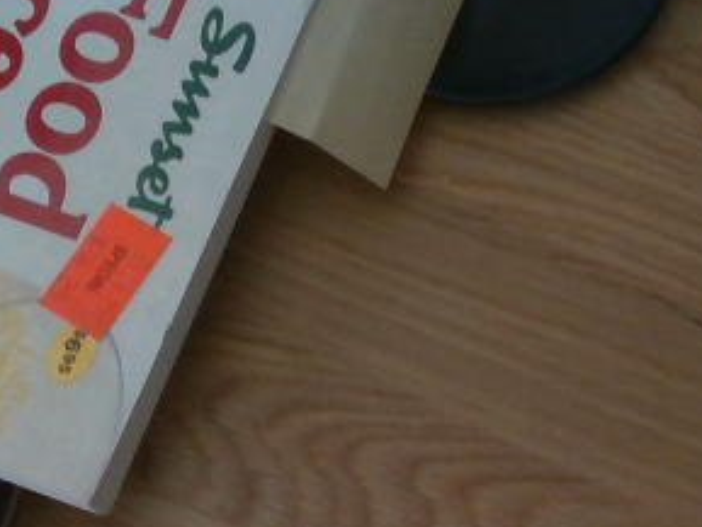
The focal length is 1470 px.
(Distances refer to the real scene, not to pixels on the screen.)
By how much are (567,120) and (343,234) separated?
67mm

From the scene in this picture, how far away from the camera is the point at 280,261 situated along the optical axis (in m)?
0.386

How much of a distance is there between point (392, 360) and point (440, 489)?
0.117 ft

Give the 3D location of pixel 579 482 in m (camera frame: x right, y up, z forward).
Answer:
(0.057, -0.055, 0.365)

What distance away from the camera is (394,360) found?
0.376 m

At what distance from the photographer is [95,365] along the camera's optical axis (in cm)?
34.8

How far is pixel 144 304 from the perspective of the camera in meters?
0.352

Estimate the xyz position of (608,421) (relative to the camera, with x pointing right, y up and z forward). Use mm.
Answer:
(65, -40, 369)

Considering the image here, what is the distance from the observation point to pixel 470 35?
395mm

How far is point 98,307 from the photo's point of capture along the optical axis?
1.155ft

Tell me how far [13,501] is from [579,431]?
0.141 meters

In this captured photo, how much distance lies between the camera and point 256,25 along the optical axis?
0.372 metres

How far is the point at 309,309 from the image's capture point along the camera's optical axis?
38.1cm

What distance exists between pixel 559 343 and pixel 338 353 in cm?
5.7

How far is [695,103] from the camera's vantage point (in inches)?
15.55

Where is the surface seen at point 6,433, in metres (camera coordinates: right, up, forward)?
(-0.080, -0.040, 0.343)

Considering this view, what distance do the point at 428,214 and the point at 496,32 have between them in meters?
0.052

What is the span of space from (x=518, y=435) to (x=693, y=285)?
0.199 ft
